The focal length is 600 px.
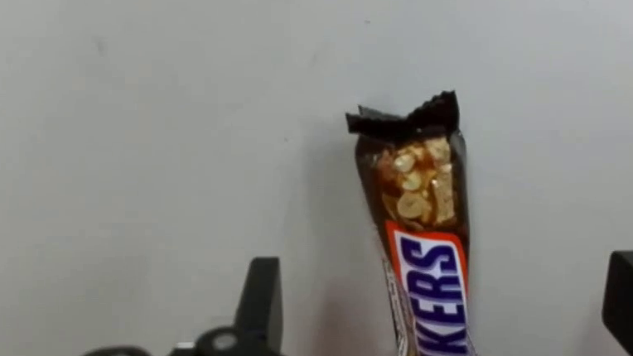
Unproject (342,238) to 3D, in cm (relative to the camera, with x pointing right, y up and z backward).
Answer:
(0.9, -2.0, -20.0)

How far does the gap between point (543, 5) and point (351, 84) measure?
6.4 centimetres

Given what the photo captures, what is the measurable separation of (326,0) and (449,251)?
0.271 feet

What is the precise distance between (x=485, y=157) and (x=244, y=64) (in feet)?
0.27

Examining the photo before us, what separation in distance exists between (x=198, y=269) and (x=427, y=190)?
8.0 cm

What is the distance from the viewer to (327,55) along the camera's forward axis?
186 millimetres

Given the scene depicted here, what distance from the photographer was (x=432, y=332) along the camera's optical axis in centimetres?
18.1

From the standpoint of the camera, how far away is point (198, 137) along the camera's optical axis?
189 mm

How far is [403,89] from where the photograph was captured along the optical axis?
0.19 meters

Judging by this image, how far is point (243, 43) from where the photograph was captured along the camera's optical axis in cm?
18.3

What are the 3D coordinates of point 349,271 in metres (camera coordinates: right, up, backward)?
(0.011, -0.032, -0.203)

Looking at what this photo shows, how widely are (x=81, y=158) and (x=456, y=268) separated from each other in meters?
0.12

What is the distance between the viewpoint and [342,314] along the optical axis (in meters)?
0.21

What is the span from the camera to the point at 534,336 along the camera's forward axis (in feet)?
0.71

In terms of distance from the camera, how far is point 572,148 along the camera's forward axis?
0.653 feet

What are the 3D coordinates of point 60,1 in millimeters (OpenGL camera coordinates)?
(-73, 50, -177)

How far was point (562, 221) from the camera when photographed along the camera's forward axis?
0.20m

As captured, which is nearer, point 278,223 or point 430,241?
point 430,241

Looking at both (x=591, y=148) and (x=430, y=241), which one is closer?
(x=430, y=241)

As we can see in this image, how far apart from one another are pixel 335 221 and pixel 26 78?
0.337 ft
